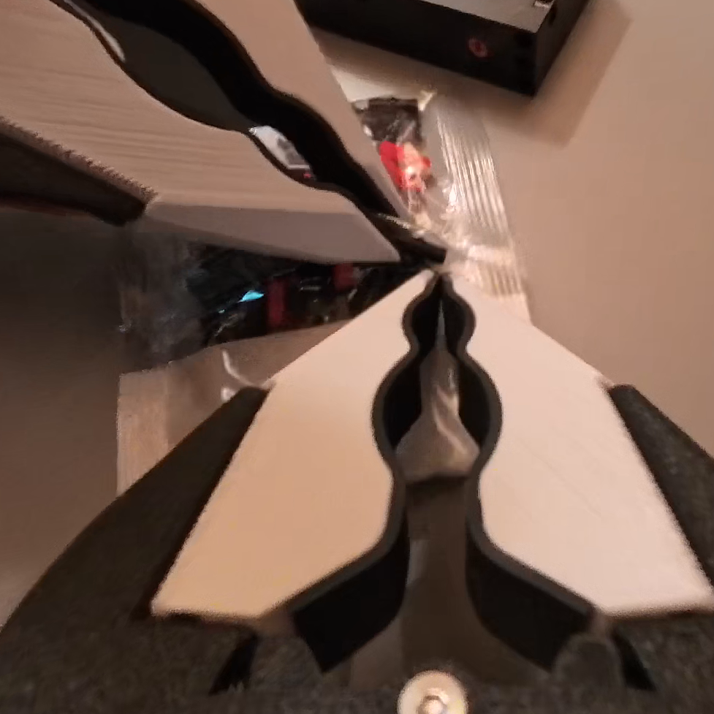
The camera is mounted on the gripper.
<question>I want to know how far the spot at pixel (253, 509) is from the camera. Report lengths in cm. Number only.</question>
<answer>7.9</answer>
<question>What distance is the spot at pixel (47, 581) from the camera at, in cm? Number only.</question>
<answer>7.5</answer>
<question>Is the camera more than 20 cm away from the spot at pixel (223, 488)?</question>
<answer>No</answer>
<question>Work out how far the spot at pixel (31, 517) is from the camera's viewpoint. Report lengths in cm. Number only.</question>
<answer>17.6</answer>
